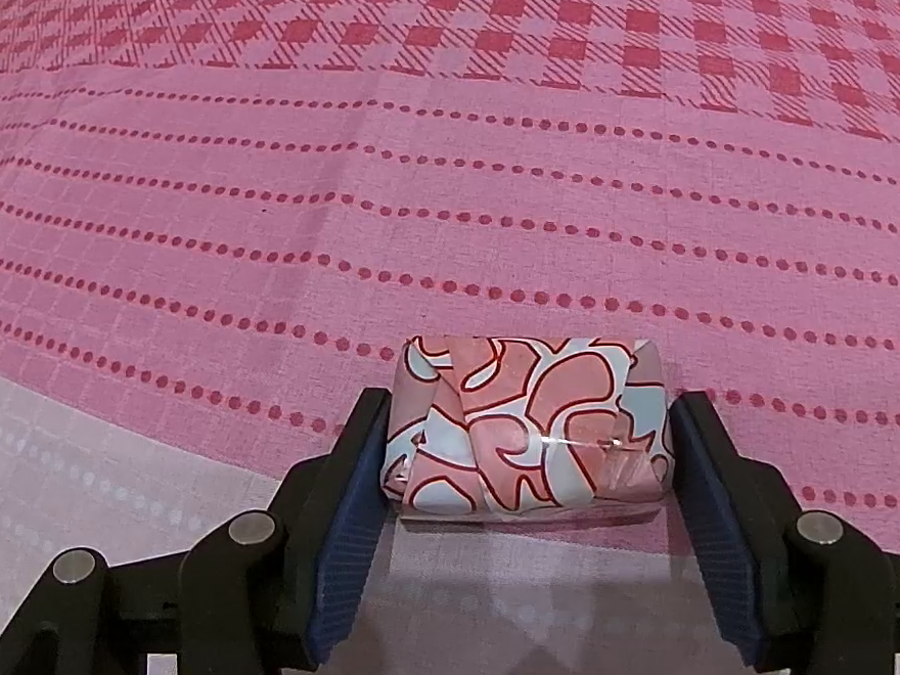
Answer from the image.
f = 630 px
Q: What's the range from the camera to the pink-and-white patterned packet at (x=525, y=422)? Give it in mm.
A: 102
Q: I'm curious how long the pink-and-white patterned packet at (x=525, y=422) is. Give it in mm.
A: 48
